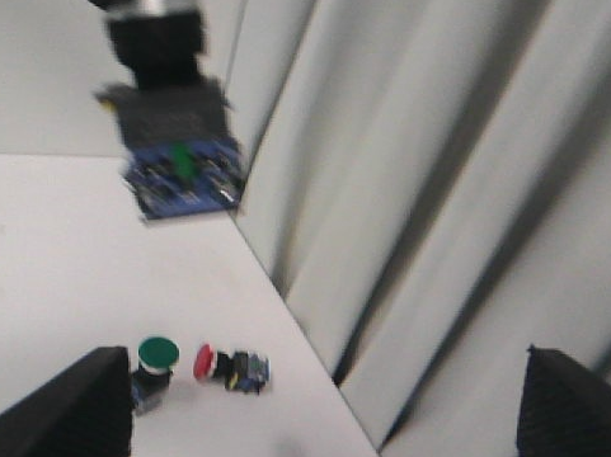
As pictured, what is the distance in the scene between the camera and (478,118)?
0.58 meters

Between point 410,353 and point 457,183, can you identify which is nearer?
point 457,183

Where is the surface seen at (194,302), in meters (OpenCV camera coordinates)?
(-0.136, 0.092, 0.777)

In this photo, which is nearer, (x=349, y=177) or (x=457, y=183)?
(x=457, y=183)

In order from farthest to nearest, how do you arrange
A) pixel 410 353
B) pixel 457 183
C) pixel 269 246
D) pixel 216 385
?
pixel 269 246
pixel 216 385
pixel 410 353
pixel 457 183

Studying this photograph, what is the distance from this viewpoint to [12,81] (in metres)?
0.79

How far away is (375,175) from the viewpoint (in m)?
0.65

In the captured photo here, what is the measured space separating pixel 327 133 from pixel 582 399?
0.67 metres

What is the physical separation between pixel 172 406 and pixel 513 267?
0.37 meters

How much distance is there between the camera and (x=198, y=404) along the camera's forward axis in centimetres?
66.6

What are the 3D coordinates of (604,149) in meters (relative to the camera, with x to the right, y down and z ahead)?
(0.224, -0.059, 0.465)

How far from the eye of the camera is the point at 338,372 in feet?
2.58

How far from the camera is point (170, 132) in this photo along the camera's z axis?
0.941 ft

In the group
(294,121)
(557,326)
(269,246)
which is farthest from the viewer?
(269,246)

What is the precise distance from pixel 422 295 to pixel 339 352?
0.19 m

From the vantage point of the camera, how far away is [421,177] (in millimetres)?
618

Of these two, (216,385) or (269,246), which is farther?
(269,246)

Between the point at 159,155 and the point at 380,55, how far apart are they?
1.372 ft

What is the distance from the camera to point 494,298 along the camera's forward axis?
22.63 inches

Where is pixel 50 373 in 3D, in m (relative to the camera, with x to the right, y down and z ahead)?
(-0.253, 0.145, 0.632)

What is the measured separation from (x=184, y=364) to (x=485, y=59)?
0.45 m

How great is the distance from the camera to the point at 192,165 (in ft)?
0.97

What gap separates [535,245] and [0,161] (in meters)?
0.68
